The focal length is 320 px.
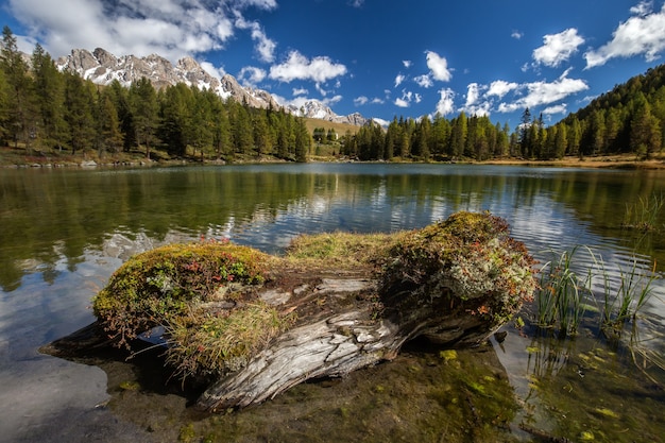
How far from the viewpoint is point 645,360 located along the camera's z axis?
22.9 ft

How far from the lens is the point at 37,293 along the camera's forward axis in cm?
977

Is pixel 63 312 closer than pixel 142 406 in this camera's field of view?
No

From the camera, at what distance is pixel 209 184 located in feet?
152

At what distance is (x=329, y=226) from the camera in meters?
21.3

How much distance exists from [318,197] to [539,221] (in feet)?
68.3

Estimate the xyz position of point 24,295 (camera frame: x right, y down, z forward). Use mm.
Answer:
(-9330, 2256, 9594)

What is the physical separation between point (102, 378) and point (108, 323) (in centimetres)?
109

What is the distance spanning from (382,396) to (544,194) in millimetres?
41505

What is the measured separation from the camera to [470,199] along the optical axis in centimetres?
3500

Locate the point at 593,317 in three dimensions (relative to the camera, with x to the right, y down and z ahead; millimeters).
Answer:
(7384, 2707, 8953)

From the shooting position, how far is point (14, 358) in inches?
258

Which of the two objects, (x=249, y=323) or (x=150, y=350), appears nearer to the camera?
(x=249, y=323)

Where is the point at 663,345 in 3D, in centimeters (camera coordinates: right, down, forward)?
(782, 294, 747)

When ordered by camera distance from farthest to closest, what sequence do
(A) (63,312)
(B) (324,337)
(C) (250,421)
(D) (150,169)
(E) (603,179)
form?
(D) (150,169)
(E) (603,179)
(A) (63,312)
(B) (324,337)
(C) (250,421)

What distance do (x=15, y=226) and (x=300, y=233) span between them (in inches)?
664

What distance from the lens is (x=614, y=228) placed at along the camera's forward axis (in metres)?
20.6

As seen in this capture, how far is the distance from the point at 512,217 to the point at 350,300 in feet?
75.3

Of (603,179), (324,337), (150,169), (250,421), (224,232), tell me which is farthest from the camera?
(150,169)

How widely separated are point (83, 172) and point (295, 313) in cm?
7120

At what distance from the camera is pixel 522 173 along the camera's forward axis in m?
78.4

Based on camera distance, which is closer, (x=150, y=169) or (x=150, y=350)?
(x=150, y=350)

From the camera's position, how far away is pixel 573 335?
8.00 m
